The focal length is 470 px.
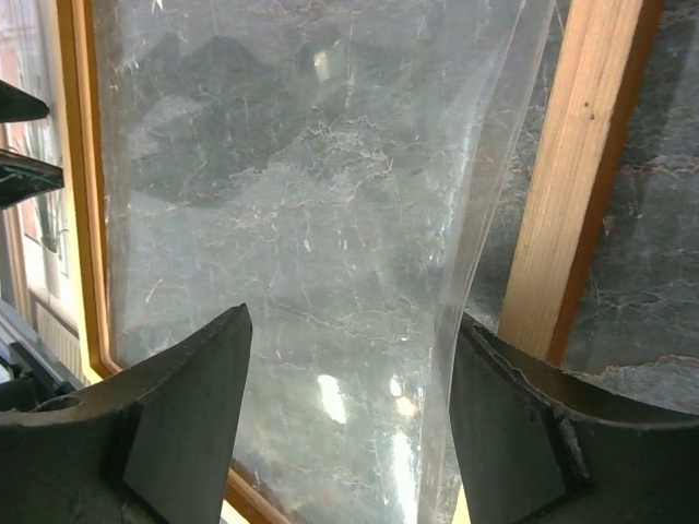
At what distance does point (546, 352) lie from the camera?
13.5 cm

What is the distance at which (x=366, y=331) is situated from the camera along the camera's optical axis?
194mm

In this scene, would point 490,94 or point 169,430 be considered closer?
point 169,430

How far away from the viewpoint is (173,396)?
0.08 meters

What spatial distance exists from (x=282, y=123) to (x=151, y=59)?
0.11 metres

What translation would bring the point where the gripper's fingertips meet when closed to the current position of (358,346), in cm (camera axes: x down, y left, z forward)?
(1.8, -0.6, 4.9)

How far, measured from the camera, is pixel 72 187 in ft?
1.07

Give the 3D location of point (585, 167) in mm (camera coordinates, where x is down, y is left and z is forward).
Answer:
(-24, -60, 119)

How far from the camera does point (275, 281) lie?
22.6cm

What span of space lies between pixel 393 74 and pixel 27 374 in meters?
0.56

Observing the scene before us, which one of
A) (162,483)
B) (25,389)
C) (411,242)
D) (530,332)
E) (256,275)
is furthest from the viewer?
(25,389)

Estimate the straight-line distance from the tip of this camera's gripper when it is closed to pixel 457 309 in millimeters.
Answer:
41

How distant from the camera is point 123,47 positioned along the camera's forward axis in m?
0.28

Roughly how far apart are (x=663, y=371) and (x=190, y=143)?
0.755ft

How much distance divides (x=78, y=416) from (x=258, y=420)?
20.8 cm

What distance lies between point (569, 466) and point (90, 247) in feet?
1.20

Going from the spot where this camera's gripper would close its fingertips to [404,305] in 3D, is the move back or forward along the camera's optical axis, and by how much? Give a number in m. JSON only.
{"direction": "forward", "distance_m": 0.029}

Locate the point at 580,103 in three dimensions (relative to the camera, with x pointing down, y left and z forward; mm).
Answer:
(-40, -58, 118)

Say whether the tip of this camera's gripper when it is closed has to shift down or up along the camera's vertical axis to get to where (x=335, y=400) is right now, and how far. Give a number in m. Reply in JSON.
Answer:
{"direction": "down", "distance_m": 0.045}

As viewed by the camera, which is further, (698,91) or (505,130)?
(505,130)

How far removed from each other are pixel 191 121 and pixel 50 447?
0.739 feet

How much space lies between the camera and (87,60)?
301mm

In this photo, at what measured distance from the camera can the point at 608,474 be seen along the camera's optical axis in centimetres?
5.4

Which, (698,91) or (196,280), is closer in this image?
(698,91)

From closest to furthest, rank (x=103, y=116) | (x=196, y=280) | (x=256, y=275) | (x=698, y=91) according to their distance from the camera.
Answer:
(x=698, y=91) < (x=256, y=275) < (x=196, y=280) < (x=103, y=116)

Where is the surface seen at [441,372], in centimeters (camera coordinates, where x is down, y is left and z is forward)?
(4.1, -3.4, 17.3)

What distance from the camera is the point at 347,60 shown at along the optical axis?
0.17m
